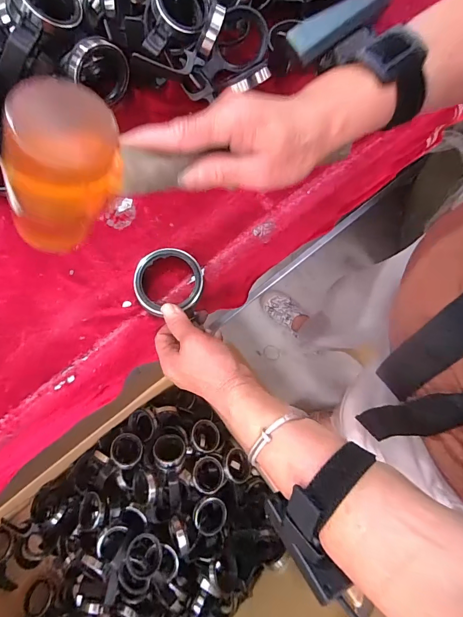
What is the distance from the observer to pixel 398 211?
1.020 m

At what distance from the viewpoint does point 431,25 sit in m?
0.214

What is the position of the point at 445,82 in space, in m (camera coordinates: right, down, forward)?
(0.139, -0.150, 0.227)

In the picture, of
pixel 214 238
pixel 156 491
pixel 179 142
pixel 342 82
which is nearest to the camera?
pixel 179 142

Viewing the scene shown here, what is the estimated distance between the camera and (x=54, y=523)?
822 millimetres

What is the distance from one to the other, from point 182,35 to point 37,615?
117.1 cm

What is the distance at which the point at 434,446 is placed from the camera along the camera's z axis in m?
0.327

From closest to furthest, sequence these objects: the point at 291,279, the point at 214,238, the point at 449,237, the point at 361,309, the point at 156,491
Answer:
the point at 449,237 → the point at 214,238 → the point at 361,309 → the point at 156,491 → the point at 291,279

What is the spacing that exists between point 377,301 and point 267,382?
1.895 ft

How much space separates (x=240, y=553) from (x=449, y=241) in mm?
832

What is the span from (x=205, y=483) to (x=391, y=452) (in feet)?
1.758

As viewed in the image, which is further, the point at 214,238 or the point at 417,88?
the point at 214,238

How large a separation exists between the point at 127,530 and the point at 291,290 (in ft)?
2.580

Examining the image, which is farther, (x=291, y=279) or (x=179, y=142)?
(x=291, y=279)

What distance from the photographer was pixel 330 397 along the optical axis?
3.584 ft

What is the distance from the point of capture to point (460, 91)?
0.237 metres

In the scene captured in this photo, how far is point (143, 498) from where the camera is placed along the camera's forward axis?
0.823 metres

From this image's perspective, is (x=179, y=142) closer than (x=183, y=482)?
Yes

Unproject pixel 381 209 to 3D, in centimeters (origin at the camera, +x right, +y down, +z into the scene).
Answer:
(42.2, -29.5, 102.1)

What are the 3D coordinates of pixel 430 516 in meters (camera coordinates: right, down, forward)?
(0.116, 0.120, 0.243)

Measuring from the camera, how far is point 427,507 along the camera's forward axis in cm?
24.9

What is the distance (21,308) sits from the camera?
1.147 feet
